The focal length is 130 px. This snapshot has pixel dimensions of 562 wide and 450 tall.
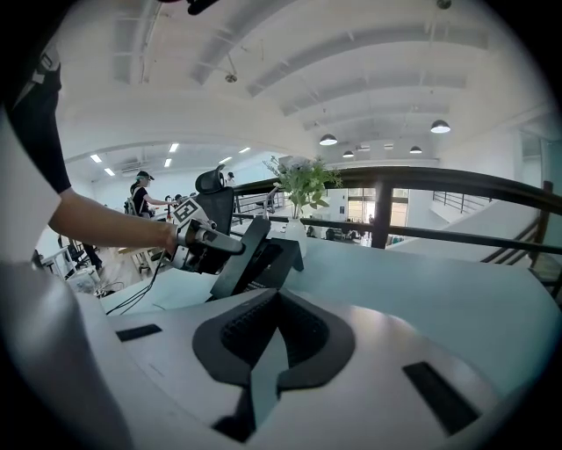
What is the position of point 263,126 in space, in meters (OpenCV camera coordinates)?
(-0.511, -2.878, 3.437)

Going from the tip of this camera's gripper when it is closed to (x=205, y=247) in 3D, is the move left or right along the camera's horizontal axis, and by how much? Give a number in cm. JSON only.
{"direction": "left", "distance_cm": 15.6}

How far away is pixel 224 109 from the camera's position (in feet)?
8.230

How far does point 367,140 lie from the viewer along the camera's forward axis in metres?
4.510

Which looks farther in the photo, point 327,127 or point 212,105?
point 327,127

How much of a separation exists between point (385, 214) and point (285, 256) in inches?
16.72

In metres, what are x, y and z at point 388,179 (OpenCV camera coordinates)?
(0.351, -0.139, 0.352)

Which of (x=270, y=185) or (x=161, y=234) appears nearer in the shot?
(x=161, y=234)

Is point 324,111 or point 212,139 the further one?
point 324,111

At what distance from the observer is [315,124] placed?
4.279 meters

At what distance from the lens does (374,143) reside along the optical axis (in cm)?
443.1

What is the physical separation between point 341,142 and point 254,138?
4.105 meters

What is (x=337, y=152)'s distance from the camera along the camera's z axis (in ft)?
18.426

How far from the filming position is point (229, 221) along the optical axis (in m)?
0.721

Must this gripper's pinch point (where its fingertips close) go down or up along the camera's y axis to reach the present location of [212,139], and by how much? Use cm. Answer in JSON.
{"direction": "up", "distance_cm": 197.4}

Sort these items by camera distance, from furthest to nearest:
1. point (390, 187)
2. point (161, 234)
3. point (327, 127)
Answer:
point (327, 127) > point (390, 187) > point (161, 234)

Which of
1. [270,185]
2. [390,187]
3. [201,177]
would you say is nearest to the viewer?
[390,187]

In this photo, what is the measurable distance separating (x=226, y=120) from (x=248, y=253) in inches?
145.85

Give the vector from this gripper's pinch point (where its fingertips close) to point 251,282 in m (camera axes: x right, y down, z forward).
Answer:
(-0.050, 0.063, 0.133)

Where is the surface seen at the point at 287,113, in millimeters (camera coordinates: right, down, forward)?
(228, -3749, 3823)

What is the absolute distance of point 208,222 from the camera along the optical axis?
0.303 m

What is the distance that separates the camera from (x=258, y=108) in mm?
3147

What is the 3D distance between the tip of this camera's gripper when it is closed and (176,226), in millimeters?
258

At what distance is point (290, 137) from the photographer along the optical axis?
169.23 inches

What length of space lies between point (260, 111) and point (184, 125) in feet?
7.289

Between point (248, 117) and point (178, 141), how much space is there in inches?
77.80

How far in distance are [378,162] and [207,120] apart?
22.274 ft
